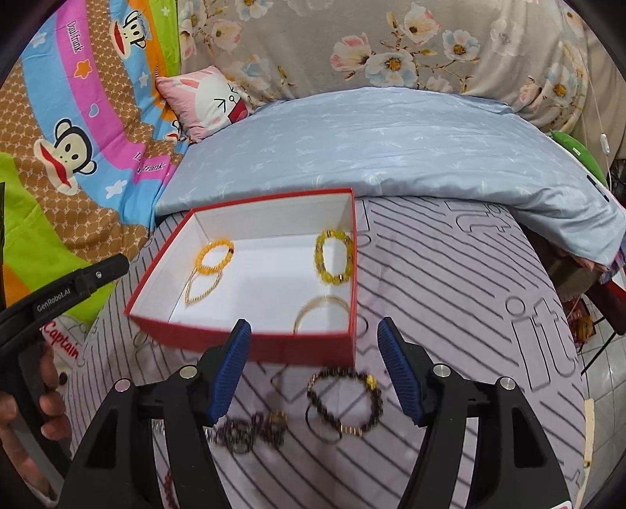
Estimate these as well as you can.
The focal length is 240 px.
Who's farther from the camera here, the box @ (287, 348) or the surface at (164, 148)?
The surface at (164, 148).
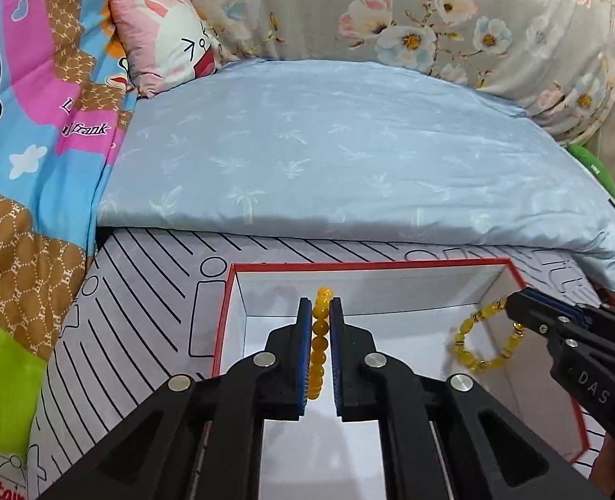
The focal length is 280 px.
Who's farther from the camera here, the surface at (338, 327) or the red box @ (523, 384)?
The red box @ (523, 384).
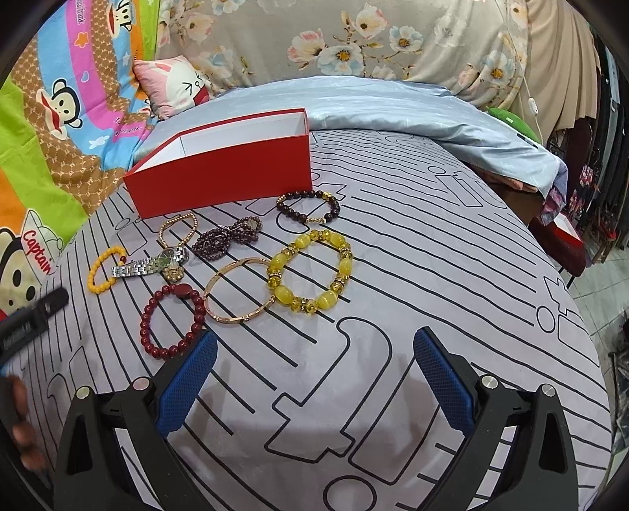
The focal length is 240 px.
Who's farther from the camera here, the surface at (320, 222) or the pink pillow @ (177, 84)?
The pink pillow @ (177, 84).
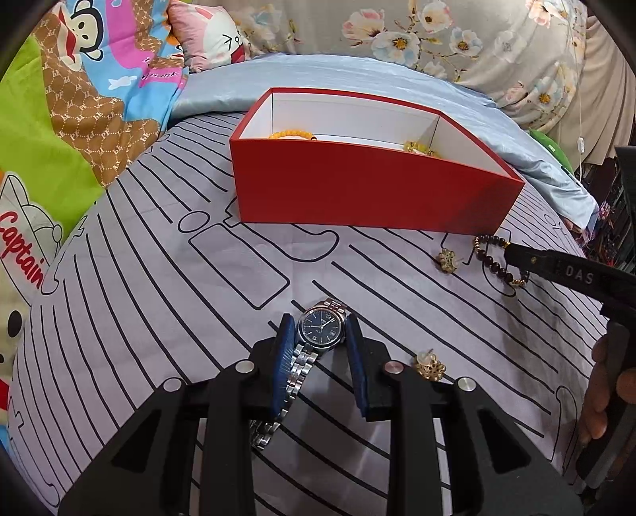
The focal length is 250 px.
Who's farther from the camera here, the silver watch @ (318, 328) or the surface at (216, 245)?
The surface at (216, 245).
